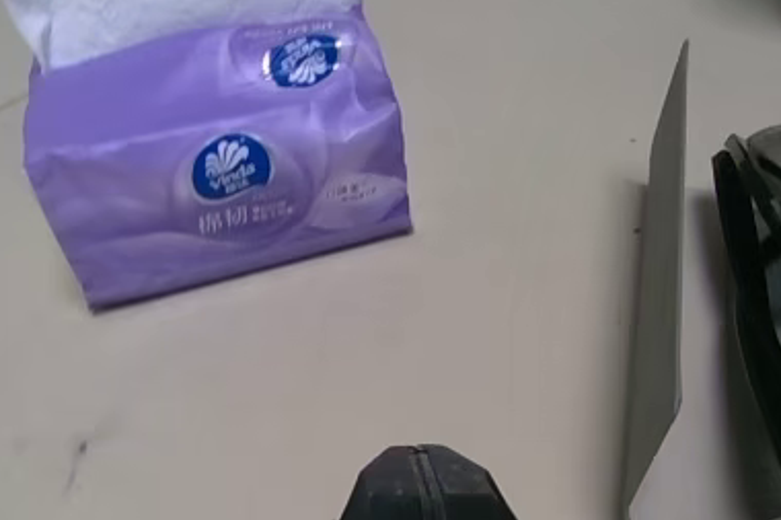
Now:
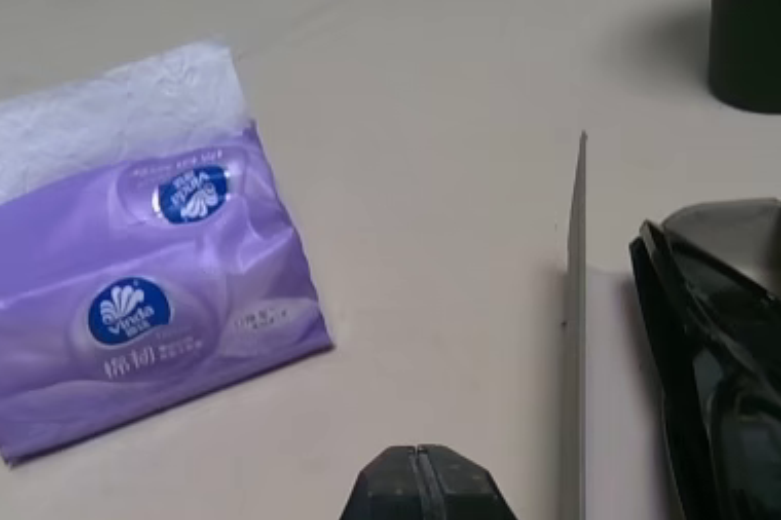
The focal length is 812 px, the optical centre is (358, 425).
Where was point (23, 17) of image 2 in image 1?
out of view
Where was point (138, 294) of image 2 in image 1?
[243, 151]
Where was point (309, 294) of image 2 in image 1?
[399, 174]
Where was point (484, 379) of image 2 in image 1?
[557, 272]
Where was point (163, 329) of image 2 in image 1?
[260, 190]
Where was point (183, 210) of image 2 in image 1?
[292, 75]
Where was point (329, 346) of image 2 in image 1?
[409, 230]
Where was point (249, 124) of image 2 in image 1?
[357, 1]
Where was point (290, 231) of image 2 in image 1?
[393, 106]
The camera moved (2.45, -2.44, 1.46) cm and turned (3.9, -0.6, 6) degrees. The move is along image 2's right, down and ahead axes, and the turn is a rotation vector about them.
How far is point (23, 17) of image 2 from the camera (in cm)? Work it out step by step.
Same point in image 1: out of view, so can't triangulate
Depth ~ 59.9 cm
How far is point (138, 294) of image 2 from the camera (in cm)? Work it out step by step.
Same point in image 1: (243, 151)
Lens distortion: small
Corrected for the turn = (243, 151) rotated by (-3.9, 0.6, -6) degrees = (229, 224)
Shift in x = 229 - 138 = 91 px
Pixels from centre = 229 - 358 = -129 px
Depth = (focal length * move right - pixels from centre * move ahead) / shift = (812 * 2.45 - (-129) * 1.46) / 91 = (1989.4 - (-188.34)) / 91 = 2177.74 / 91 = 23.9 cm
